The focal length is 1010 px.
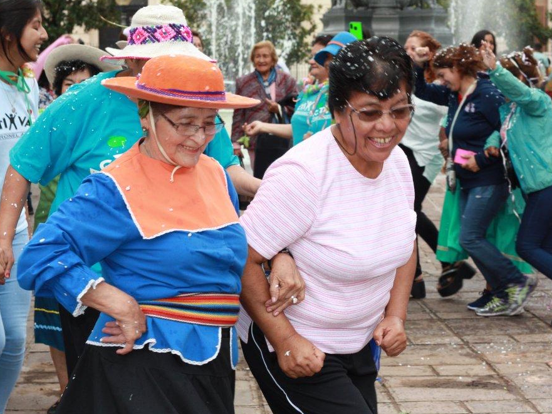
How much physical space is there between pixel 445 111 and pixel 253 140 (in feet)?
9.78

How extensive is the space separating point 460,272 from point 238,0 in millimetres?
20648

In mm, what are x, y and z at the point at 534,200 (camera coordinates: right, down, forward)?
(1712, -41, 6638)

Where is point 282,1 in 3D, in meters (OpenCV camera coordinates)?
(0.18, -5.85, 28.64)

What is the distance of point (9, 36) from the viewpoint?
434cm

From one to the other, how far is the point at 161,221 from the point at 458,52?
447 cm

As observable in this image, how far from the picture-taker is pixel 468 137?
6.86m

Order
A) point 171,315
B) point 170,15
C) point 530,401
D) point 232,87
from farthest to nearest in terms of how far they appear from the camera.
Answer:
point 232,87, point 530,401, point 170,15, point 171,315

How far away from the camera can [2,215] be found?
367 centimetres

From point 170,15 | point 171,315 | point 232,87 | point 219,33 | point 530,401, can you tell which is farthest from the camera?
point 219,33

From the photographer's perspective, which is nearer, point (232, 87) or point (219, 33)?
point (232, 87)

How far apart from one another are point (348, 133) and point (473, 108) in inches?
154

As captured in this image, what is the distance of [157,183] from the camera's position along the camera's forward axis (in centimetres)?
284

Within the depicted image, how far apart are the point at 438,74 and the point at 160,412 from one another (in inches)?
184

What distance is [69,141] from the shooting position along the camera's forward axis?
362 cm

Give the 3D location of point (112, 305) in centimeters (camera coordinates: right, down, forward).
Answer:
(-44, 26, 269)

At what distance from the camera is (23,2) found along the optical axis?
14.2ft

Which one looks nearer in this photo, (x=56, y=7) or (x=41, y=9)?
(x=41, y=9)

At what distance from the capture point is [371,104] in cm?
302

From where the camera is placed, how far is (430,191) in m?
12.0

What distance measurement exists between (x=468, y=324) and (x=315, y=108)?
178 centimetres

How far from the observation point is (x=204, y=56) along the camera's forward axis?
3.50m
